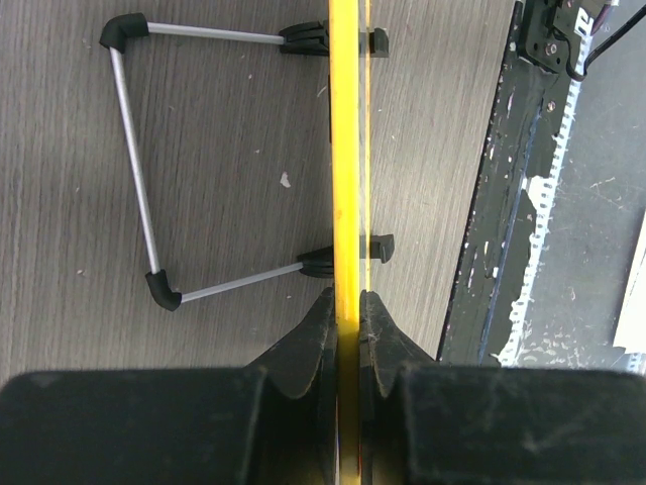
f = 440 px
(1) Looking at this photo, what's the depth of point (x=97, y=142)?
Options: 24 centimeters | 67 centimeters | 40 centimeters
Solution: 24 centimeters
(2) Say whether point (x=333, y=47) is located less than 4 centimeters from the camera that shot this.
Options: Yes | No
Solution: No
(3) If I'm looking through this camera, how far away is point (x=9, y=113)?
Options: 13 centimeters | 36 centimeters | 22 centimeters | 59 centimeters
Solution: 22 centimeters
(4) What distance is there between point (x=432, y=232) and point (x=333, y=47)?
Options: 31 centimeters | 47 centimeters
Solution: 31 centimeters
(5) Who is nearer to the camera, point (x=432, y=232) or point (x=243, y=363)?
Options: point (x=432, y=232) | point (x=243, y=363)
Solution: point (x=243, y=363)
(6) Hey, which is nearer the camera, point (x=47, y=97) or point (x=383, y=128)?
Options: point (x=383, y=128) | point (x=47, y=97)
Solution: point (x=47, y=97)
